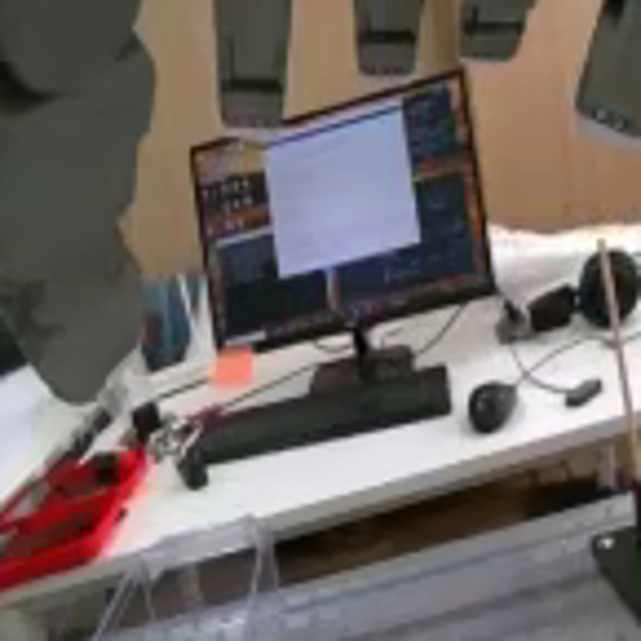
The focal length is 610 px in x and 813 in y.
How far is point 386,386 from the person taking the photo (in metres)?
1.043

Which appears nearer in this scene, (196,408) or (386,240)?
(386,240)

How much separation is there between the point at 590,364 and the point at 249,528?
0.672 metres

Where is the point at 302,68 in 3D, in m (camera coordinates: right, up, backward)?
(-0.076, 0.834, -2.623)

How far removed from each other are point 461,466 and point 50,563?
1.741ft

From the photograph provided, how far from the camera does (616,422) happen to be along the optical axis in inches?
30.27

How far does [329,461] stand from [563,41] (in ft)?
7.129

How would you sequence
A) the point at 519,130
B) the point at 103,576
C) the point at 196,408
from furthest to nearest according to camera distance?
the point at 519,130
the point at 196,408
the point at 103,576

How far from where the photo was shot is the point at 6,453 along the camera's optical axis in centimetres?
115.6

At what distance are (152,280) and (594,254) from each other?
1.948 metres

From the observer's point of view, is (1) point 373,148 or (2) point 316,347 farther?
(2) point 316,347

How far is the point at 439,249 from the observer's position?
43.28 inches

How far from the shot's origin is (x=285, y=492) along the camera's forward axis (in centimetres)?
83.0

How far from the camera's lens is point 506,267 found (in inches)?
45.08

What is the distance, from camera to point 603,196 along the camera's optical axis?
8.366 ft

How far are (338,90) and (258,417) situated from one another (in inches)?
71.42

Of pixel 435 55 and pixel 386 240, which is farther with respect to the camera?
pixel 435 55

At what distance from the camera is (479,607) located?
42.8 centimetres

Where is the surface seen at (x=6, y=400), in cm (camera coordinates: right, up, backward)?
(-59.4, -11.2, -118.7)

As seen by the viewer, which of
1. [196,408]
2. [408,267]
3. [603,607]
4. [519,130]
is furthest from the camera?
[519,130]

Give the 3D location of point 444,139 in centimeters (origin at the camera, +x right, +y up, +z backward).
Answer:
(22.8, 25.1, -109.1)

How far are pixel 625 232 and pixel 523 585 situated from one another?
95.7 cm

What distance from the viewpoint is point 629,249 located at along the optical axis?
1157 mm
